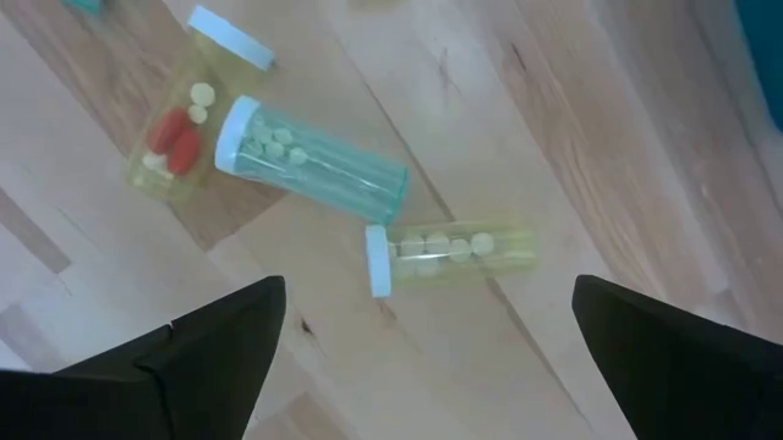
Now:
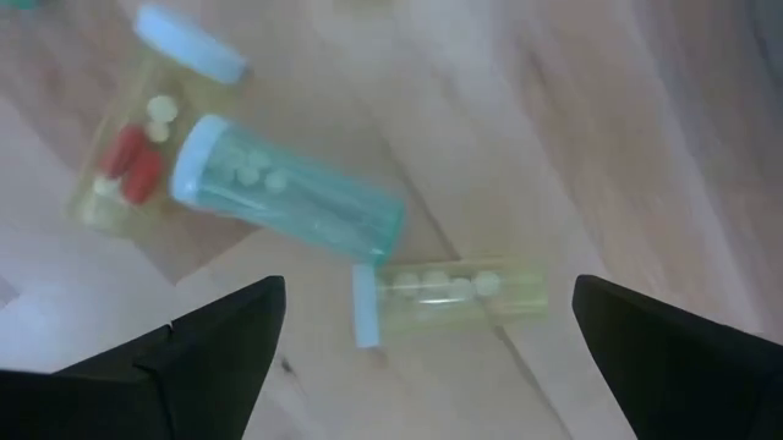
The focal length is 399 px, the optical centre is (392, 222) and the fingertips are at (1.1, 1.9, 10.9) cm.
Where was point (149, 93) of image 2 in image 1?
[193, 80]
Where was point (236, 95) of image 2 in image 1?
[264, 83]
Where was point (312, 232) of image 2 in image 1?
[331, 196]
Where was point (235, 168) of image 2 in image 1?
[264, 143]
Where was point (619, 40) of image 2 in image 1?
[585, 34]
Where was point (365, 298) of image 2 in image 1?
[378, 255]
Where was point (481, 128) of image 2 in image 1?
[471, 108]
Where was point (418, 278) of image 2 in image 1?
[423, 239]
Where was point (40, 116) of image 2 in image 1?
[99, 104]
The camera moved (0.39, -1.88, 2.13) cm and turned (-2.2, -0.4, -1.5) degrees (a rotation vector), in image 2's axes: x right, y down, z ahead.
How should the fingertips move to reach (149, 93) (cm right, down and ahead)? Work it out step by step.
In image 1: (193, 80)
Lens distortion: small
Corrected for the turn = (193, 80) rotated by (2.2, 0.4, 1.5) degrees = (198, 58)
Disparity in x = 198 - 149 = 49 px
Pixels from centre = 198 - 392 = -194 px
Depth = (focal length * move right - pixels from centre * move ahead) / disparity = (399 * 0.39 - (-194) * 2.13) / 49 = (155.61 - (-413.22)) / 49 = 568.83 / 49 = 11.6 cm
Right of the camera = (x - centre x) * depth / focal length = (149 - 392) * 11.6 / 399 = -7.1 cm
Down from the camera = (y - centre y) * depth / focal length = (93 - 222) * 11.6 / 399 = -3.8 cm
Offset = (right, down, depth) - fingertips = (-7.1, -3.8, 11.6) - (1.1, 1.9, 10.9) = (-8.2, -5.7, 0.7) cm
Would closing now pinch that exact spot? no
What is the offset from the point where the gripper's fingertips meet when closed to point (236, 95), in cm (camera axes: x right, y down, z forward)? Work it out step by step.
In image 1: (264, 83)
Lens distortion: small
Corrected for the turn = (264, 83) rotated by (2.2, 0.4, 1.5) degrees = (269, 63)
Disparity in x = 269 - 236 = 33 px
Pixels from centre = 269 - 392 = -123 px
Depth = (focal length * move right - pixels from centre * move ahead) / disparity = (399 * 0.39 - (-123) * 2.13) / 33 = (155.61 - (-261.99)) / 33 = 417.6 / 33 = 12.7 cm
Right of the camera = (x - centre x) * depth / focal length = (236 - 392) * 12.7 / 399 = -5.0 cm
Down from the camera = (y - centre y) * depth / focal length = (95 - 222) * 12.7 / 399 = -4.0 cm
Offset = (right, down, depth) - fingertips = (-5.0, -4.0, 12.7) - (1.1, 1.9, 10.9) = (-6.1, -5.9, 1.8) cm
Would closing now pinch that exact spot? no
